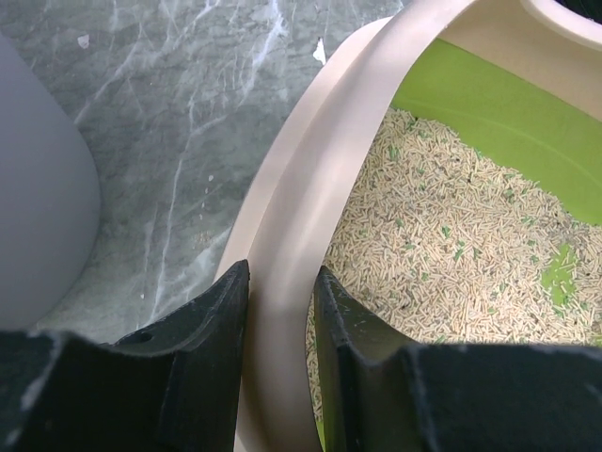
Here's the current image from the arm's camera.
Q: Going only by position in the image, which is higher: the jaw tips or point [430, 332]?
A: The jaw tips
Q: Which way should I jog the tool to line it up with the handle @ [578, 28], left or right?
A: Right
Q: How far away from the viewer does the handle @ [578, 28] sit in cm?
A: 19.5 cm
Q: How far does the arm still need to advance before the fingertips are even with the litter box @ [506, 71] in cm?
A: 16.6 cm
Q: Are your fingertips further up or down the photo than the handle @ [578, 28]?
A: Down
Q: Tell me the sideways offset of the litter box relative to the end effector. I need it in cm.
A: 14.7 cm to the right
